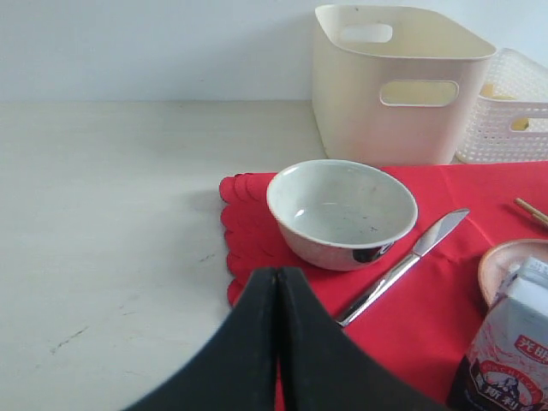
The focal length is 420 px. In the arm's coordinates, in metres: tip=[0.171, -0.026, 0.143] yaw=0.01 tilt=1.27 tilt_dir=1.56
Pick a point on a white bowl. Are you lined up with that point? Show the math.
White bowl: pixel (342, 211)
Spot straight below the gripper: below the picture
Gap right in the picture ~ 0.075 m
Gap up in the picture ~ 0.230 m
Picture right, in the arm's axes = (cos(yaw), sin(yaw)) = (cos(0.01), sin(0.01)) = (1.000, 0.010)
Picture up, in the arm's axes = (-sin(yaw), cos(yaw)) = (-0.010, 1.000)
Move = gap right * picture right + gap up * picture up = 0.075 * (1.000, 0.010) + 0.230 * (-0.010, 1.000) = (0.073, 0.231) m
Goal = tip + move = (0.171, -0.026) + (0.073, 0.231) = (0.244, 0.205) m
Distance to move = sqrt(0.073**2 + 0.231**2) = 0.242 m
Lined up (within 0.02 m)? 0.242 >= 0.02, so no
